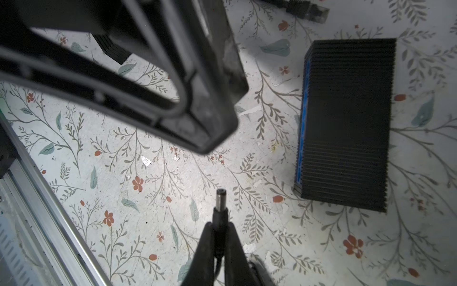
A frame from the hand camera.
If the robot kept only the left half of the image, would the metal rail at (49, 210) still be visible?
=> yes
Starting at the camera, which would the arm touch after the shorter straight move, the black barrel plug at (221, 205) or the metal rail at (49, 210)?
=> the black barrel plug
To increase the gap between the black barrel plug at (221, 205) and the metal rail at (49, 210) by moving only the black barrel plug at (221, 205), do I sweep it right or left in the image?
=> right
